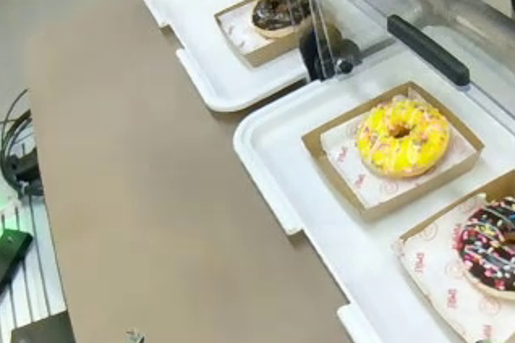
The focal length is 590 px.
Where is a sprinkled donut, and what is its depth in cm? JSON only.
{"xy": [514, 241], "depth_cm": 45.3}
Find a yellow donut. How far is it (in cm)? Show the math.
Position in the image: (402, 136)
Opposite edges: (357, 137), (449, 137)
Size in the image = 449 − 357 = 92 px
True size ≈ 9.4 cm
Distance from the camera = focal length × true size ÷ size in the image = 590 × 9.4 ÷ 92 = 60.3 cm
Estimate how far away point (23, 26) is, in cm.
300.3
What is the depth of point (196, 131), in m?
0.712
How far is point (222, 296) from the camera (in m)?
0.551
